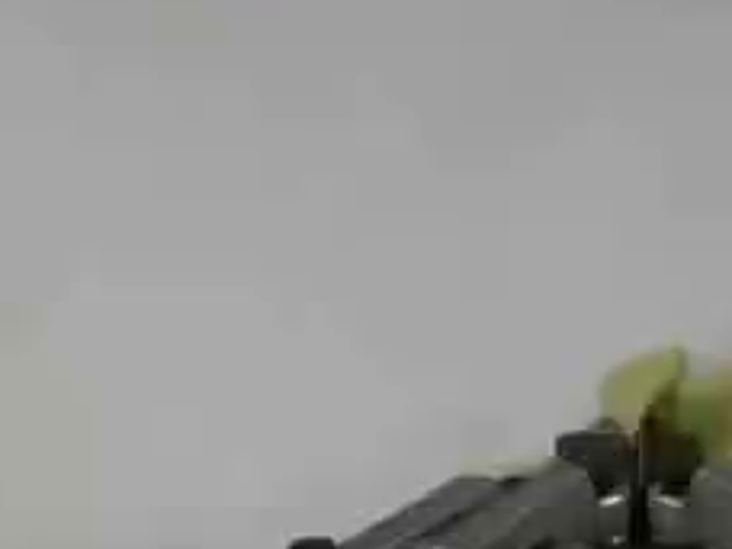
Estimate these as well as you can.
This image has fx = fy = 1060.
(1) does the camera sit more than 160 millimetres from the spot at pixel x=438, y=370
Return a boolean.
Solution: true
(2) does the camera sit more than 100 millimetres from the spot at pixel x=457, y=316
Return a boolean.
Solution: true
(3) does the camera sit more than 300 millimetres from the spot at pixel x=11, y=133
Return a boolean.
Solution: true
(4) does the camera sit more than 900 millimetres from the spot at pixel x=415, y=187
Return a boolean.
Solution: false
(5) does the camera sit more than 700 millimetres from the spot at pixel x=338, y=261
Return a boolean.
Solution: false
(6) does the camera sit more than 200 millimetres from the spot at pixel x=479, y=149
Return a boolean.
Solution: true
